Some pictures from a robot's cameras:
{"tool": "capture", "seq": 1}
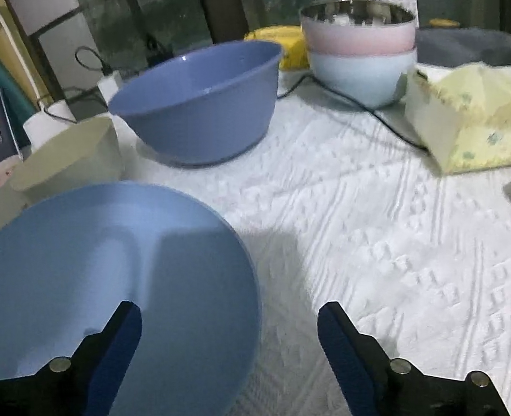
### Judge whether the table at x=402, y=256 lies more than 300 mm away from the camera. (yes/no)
No

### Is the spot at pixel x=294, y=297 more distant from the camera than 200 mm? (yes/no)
No

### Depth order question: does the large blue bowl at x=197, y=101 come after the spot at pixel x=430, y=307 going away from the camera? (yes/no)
Yes

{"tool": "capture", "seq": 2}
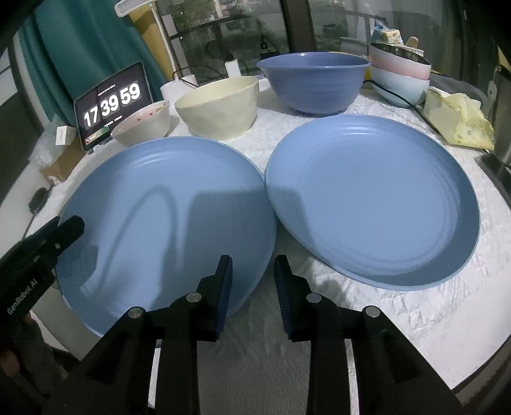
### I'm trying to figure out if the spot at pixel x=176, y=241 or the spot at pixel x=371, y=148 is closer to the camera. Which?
The spot at pixel x=176, y=241

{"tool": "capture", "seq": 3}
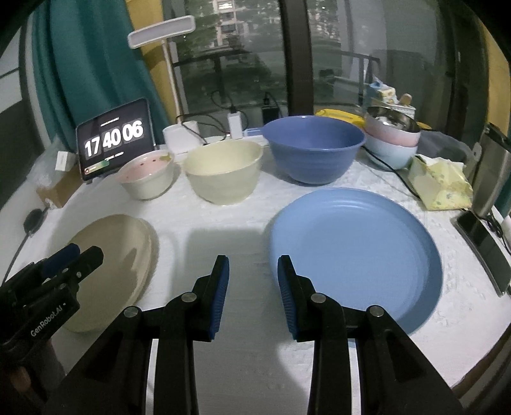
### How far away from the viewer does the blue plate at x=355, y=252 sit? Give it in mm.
192 mm

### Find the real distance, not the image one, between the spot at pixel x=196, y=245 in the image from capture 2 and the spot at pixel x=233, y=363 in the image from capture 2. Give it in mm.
87 mm

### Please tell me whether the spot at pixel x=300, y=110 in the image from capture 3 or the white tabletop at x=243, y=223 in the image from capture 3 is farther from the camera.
The spot at pixel x=300, y=110 in the image from capture 3

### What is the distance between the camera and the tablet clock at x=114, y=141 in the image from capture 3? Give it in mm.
407 mm

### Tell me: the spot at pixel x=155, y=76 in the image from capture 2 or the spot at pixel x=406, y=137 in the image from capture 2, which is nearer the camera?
The spot at pixel x=406, y=137 in the image from capture 2

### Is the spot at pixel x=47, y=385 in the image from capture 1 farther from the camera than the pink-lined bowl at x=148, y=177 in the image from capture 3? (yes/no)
No

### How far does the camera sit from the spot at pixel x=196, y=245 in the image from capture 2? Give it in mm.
140 mm

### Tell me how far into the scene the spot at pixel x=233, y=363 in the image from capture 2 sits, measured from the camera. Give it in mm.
89 mm

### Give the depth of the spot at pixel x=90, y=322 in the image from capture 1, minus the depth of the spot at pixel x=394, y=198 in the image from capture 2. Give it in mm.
26 mm

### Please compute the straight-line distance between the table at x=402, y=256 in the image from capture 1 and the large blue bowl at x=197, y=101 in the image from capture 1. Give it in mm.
160 mm

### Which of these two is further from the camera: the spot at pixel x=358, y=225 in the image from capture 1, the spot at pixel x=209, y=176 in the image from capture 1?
The spot at pixel x=209, y=176 in the image from capture 1

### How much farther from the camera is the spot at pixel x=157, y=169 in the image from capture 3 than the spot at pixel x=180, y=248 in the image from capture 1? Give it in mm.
179 mm

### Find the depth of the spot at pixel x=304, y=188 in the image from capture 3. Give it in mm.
303 mm

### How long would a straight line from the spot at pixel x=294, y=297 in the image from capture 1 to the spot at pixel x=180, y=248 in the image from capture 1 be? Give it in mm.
78 mm

